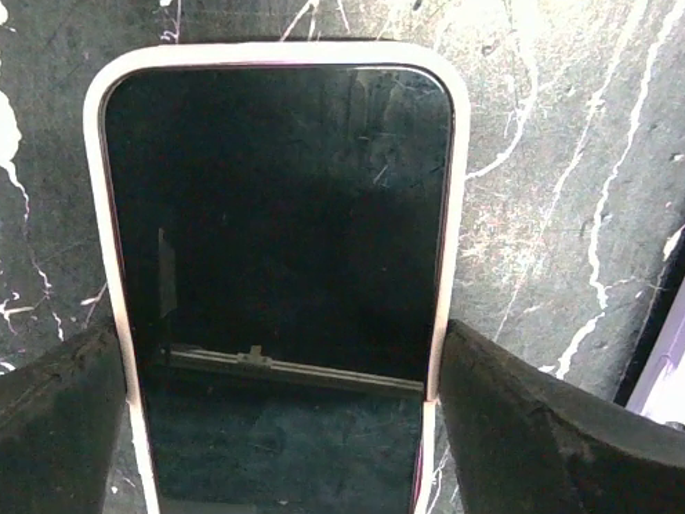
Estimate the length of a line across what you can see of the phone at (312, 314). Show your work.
Physical span ≈ 7.6 cm
Edges: (113, 314), (446, 314)
Span in the image = 446 - 113 = 333 px
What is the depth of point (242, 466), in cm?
15.6
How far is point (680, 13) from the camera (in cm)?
11.8
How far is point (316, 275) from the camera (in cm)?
13.3
